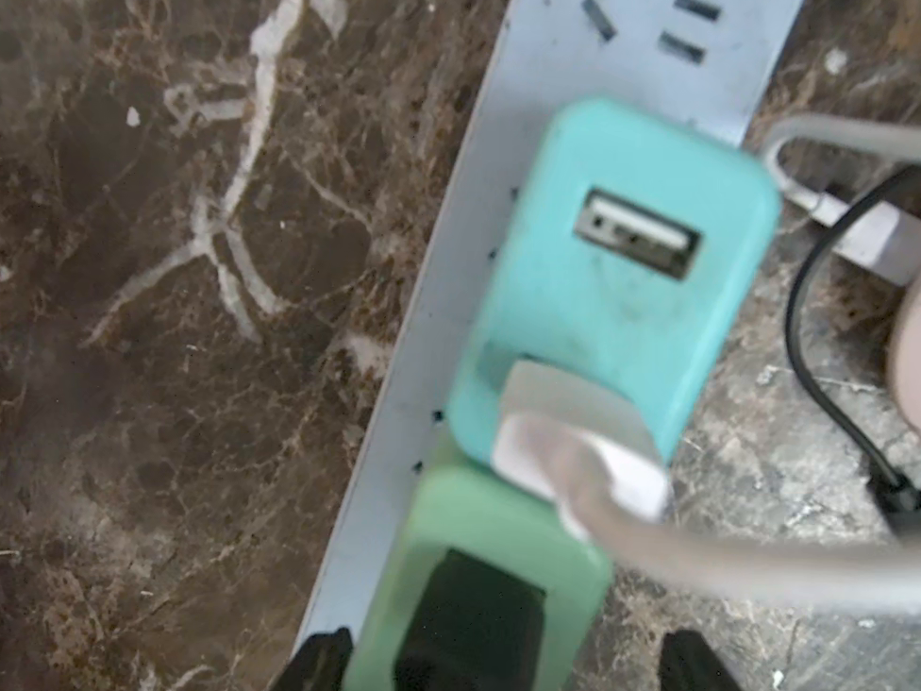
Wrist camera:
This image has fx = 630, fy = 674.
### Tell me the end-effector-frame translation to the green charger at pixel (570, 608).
right 0.7 cm, up 2.7 cm and back 1.3 cm

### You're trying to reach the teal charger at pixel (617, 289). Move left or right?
right

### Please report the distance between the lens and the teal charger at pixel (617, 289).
approximately 6.5 cm

